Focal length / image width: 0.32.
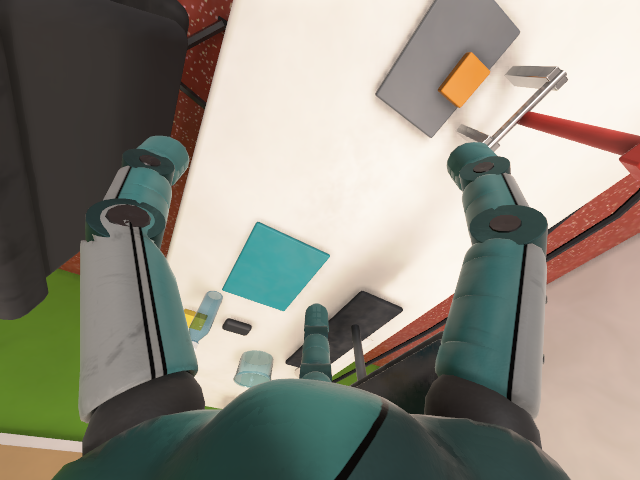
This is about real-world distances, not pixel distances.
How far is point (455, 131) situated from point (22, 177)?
2.134 ft

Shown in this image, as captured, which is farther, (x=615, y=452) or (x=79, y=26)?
(x=615, y=452)

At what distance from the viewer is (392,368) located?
22.21 inches

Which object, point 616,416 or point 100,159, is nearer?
point 100,159

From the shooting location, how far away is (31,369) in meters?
1.335

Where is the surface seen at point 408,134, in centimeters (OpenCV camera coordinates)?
(17.6, -20.9, 45.4)

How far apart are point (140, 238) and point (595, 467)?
7.966 feet

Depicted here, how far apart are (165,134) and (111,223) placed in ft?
2.314

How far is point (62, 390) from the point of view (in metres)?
1.342

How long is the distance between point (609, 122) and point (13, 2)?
0.882 m

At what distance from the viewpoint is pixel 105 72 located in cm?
34.9

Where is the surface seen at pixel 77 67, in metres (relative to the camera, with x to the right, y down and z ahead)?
(-0.323, -0.230, 0.305)

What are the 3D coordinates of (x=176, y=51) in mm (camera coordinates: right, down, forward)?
(-308, -405, 492)

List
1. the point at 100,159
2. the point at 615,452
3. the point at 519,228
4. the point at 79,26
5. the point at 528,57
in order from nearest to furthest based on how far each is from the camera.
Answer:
the point at 519,228 → the point at 79,26 → the point at 528,57 → the point at 100,159 → the point at 615,452

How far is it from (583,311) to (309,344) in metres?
2.398

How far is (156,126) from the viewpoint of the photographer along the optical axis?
0.550m

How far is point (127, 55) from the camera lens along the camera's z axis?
1.227ft

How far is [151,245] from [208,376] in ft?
4.453

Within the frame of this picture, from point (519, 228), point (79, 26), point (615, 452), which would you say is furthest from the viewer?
point (615, 452)

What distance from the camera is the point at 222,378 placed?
114.5cm

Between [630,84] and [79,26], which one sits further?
[630,84]

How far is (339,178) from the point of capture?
51.0cm

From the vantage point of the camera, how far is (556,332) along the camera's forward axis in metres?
1.682
